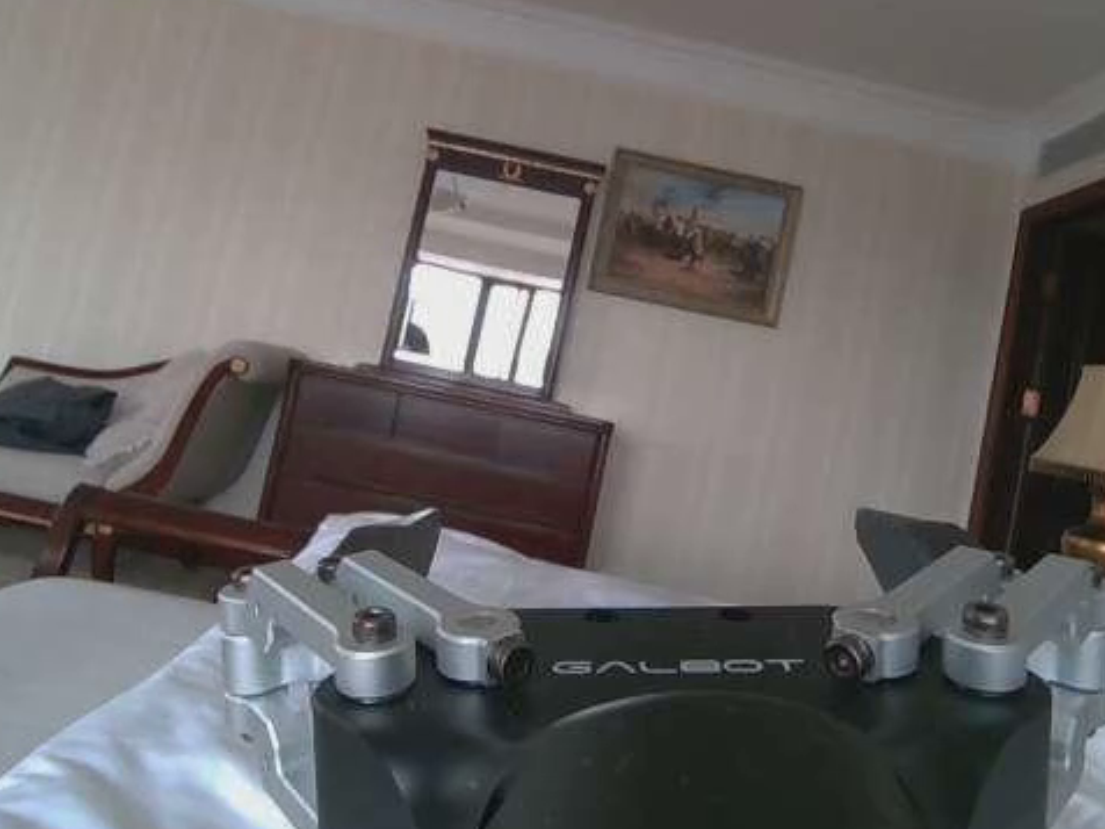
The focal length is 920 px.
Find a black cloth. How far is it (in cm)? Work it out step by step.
Pixel: (52, 416)
Edge pixels: (31, 448), (41, 377)
Size in pixels = √((41 − 31)² + (448 − 377)²) = 72 px
Physical size ≈ 24.9 cm
Depth = focal length × physical size / size in pixels = 920 × 24.9 / 72 = 318.2 cm
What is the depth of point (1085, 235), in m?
3.465
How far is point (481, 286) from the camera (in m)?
3.667
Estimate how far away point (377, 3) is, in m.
3.774
